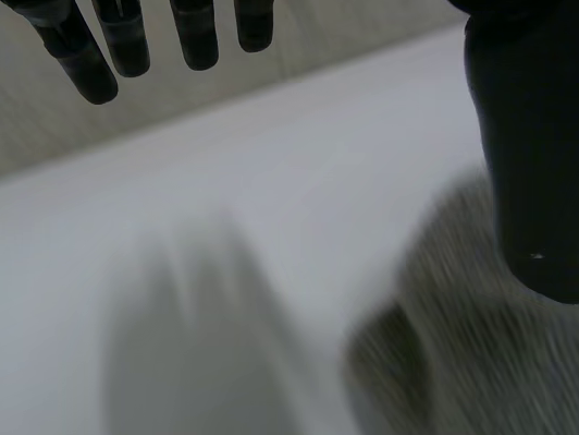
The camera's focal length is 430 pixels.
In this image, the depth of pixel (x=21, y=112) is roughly 19.5 inches.
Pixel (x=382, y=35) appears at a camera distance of 25.2 inches.
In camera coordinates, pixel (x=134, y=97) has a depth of 21.3 inches.
